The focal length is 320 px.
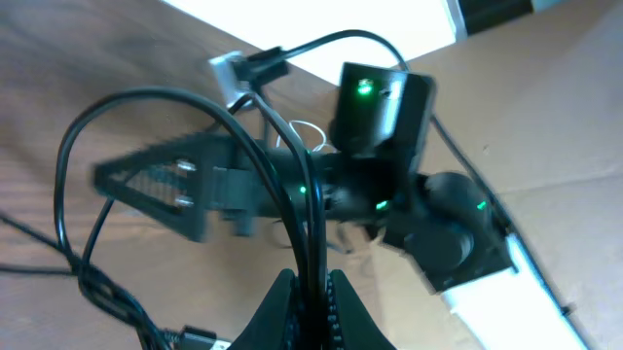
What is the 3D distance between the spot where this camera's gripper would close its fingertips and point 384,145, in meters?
0.143

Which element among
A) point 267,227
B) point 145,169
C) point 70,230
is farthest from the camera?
point 267,227

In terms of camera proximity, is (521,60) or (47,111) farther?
(521,60)

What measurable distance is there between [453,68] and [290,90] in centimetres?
44.6

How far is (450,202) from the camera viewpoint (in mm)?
206

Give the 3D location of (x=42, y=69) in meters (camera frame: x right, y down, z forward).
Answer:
(-0.287, -0.112, 0.330)

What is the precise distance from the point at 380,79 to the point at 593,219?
2.570 ft

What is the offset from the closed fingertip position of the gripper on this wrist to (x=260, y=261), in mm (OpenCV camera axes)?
(-92, 116, 457)

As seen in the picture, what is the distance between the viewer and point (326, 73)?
89.0 centimetres

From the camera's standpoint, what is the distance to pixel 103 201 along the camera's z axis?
14.04 inches

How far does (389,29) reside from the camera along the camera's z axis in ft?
2.387

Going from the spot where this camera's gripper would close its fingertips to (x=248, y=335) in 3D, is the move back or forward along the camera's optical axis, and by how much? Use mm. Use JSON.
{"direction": "back", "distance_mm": 37}

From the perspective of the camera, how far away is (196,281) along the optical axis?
0.437m

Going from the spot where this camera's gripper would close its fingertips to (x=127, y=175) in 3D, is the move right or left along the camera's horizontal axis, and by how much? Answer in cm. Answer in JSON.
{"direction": "left", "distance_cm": 11.2}

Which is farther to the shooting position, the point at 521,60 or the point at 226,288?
the point at 521,60

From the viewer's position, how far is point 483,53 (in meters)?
0.808

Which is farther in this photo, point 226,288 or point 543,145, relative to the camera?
point 543,145

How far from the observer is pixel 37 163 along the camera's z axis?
1.021 feet

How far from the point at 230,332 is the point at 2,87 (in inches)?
15.74

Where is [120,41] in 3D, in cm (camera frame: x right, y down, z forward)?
(-25.4, -17.6, 41.1)

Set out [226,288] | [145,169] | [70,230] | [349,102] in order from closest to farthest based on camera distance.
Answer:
[145,169], [349,102], [70,230], [226,288]

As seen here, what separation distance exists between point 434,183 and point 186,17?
1.610 ft

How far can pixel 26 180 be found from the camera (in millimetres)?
301

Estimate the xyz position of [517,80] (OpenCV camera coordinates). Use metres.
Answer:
(0.502, -0.235, 0.772)

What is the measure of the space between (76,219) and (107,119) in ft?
0.406

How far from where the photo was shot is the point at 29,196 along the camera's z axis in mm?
301

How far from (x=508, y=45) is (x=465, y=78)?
120 millimetres
